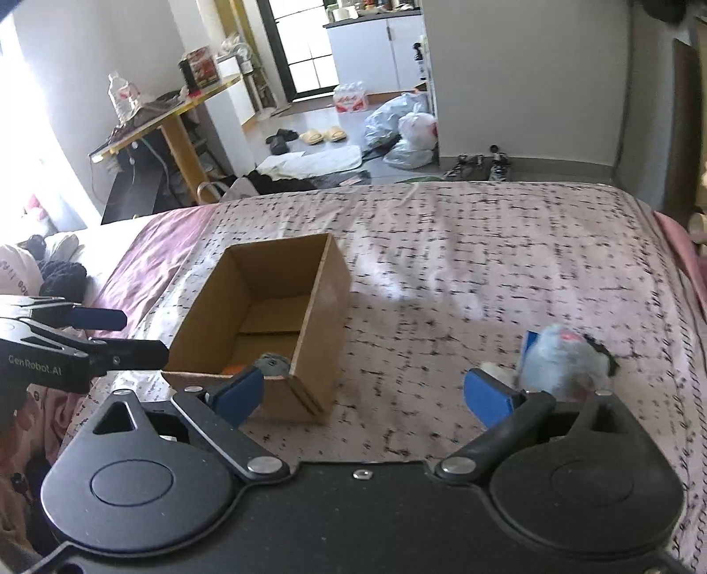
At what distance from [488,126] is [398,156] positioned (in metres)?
0.47

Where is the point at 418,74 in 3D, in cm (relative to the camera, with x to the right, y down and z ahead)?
(44.0, -169.1, 212.4)

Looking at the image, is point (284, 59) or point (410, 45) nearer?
point (410, 45)

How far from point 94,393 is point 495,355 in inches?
23.90

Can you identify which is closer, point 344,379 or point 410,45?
point 344,379

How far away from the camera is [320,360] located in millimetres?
303

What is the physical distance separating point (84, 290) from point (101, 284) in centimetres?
8.1

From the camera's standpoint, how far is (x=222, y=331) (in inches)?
15.61

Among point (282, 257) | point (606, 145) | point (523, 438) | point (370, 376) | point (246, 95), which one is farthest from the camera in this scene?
point (246, 95)

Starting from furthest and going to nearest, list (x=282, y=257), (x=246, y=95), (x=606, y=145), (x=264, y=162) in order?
(x=246, y=95) > (x=264, y=162) > (x=606, y=145) > (x=282, y=257)

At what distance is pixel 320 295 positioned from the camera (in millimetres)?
326

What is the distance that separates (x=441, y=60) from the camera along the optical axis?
110.5 cm

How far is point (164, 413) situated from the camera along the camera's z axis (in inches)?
2.88

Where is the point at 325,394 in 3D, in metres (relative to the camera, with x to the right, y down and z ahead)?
(-0.035, 0.098, 0.304)

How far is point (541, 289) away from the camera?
1.270 ft

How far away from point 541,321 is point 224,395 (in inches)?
14.57

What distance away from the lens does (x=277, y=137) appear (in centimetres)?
202.4

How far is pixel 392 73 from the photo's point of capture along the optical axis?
216.3cm

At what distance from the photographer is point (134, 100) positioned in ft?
2.51

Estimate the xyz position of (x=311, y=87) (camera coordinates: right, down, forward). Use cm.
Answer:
(-50.1, -203.8, 279.7)

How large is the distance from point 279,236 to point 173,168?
3.447ft

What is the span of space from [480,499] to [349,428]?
0.29 meters

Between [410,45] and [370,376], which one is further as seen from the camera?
[410,45]
